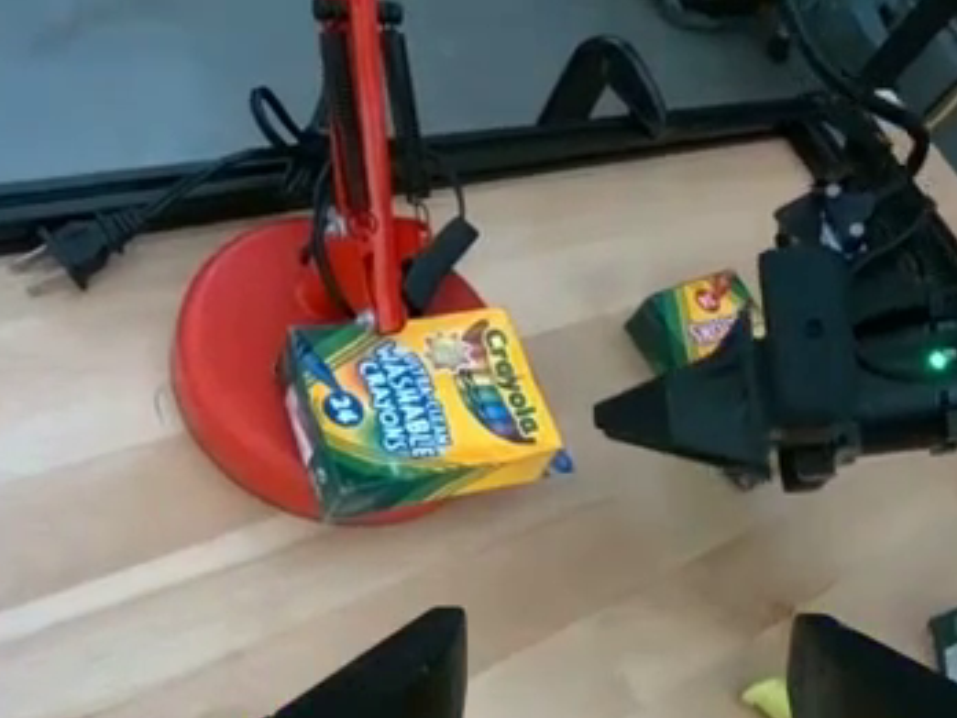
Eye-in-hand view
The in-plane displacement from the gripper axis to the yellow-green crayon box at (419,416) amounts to 6 centimetres left and 4 centimetres down.
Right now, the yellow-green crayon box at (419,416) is 26 centimetres from the gripper tips.
